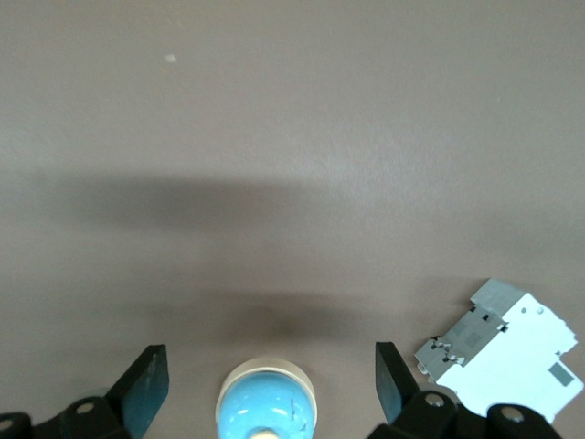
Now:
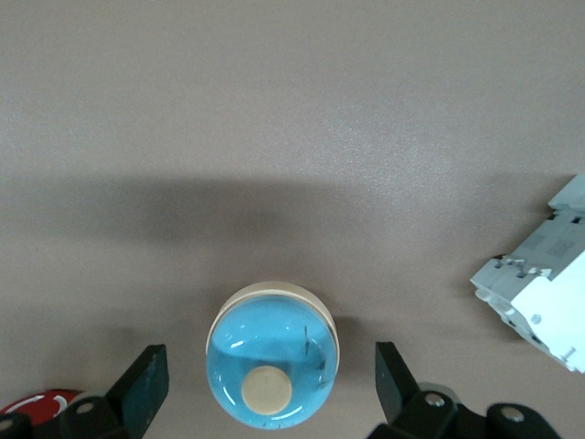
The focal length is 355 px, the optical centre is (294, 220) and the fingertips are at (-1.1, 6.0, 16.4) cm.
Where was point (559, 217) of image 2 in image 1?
[477, 310]
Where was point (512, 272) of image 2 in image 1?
[440, 355]
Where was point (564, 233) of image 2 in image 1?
[477, 327]
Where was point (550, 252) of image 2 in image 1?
[466, 342]
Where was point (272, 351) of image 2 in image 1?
[268, 417]
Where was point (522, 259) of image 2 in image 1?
[449, 343]
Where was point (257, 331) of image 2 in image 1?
[257, 401]
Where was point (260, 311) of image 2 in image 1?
[259, 386]
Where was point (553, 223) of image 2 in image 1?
[472, 315]
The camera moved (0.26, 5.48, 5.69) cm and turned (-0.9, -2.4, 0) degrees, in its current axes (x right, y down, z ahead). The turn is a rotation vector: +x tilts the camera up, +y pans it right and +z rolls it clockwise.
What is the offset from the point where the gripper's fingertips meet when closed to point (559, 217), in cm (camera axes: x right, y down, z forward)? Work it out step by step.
Match in image 1: (477, 310)
Lens distortion: small
Without the rotation = (477, 310) rotated by (0.9, 2.4, 0) degrees = (495, 306)
Parallax in y = 306 − 217 = 89 px
Pixels from centre = 306 − 220 = 86 px
Depth = (focal length × move down − pixels from centre × move ahead) / parallax = (355 × 5.48 − 86 × 5.69) / 89 = (1945.4 − 489.34) / 89 = 1456.06 / 89 = 16.4 cm
Right of the camera ≈ 12.4 cm
Down from the camera ≈ -0.2 cm
Offset = (right, down, depth) − fingertips = (12.4, -0.2, 16.4) − (-1.1, 6.0, 16.4) = (13.5, -6.2, 0.0) cm
Would closing now pinch that exact spot? no
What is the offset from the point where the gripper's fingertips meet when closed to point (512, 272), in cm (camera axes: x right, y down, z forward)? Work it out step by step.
Match in image 1: (440, 355)
Lens distortion: small
Without the rotation = (440, 355) rotated by (0.9, 2.4, 0) degrees = (457, 351)
Parallax in y = 351 − 272 = 79 px
Pixels from centre = 351 − 220 = 131 px
Depth = (focal length × move down − pixels from centre × move ahead) / parallax = (355 × 5.48 − 131 × 5.69) / 79 = (1945.4 − 745.39) / 79 = 1200.01 / 79 = 15.2 cm
Right of the camera = (x − centre x) × depth / focal length = (512 − 294) × 15.2 / 355 = 9.3 cm
Down from the camera = (y − centre y) × depth / focal length = (272 − 220) × 15.2 / 355 = 2.2 cm
Offset = (right, down, depth) − fingertips = (9.3, 2.2, 15.2) − (-1.1, 6.0, 16.4) = (10.4, -3.8, -1.2) cm
Would closing now pinch that exact spot? no
